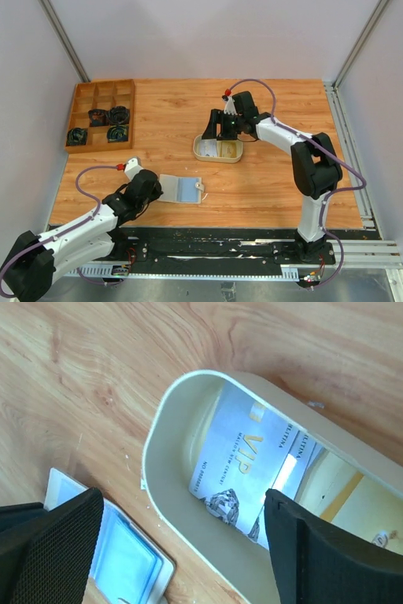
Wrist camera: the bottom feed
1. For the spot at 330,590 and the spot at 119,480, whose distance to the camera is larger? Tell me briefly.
the spot at 119,480
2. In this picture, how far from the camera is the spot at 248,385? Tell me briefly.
I'd estimate 16.6 cm.
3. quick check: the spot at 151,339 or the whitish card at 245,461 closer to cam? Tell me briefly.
The whitish card at 245,461, it seems.
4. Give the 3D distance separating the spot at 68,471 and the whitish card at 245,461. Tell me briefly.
22.9 cm
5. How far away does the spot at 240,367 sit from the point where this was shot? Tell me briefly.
21.3 cm, roughly.
